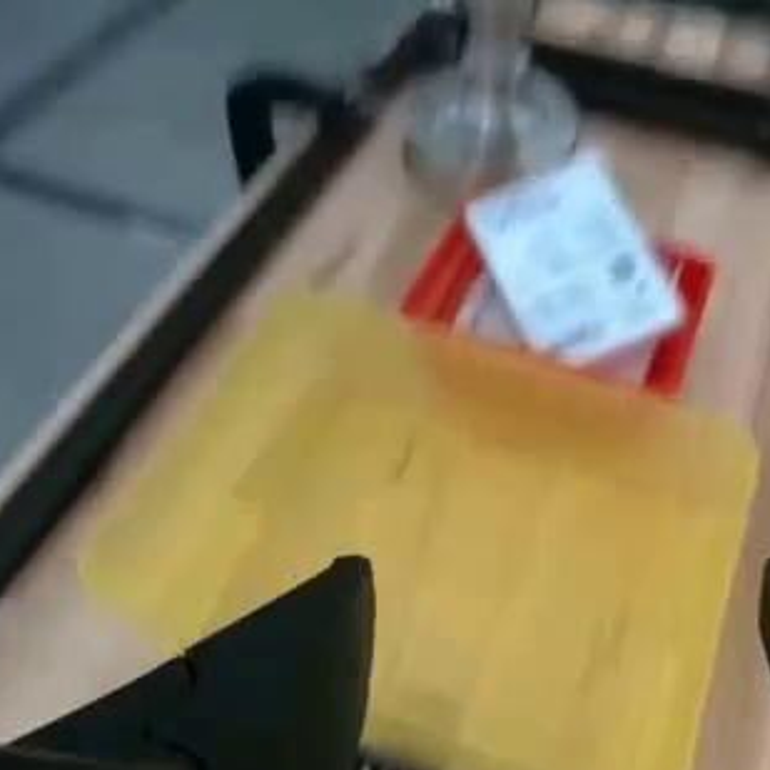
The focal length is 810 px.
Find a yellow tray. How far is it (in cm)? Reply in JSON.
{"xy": [537, 497], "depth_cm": 43.1}
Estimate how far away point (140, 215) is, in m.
1.812
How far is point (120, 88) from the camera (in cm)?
208.5
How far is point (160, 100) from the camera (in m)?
2.070
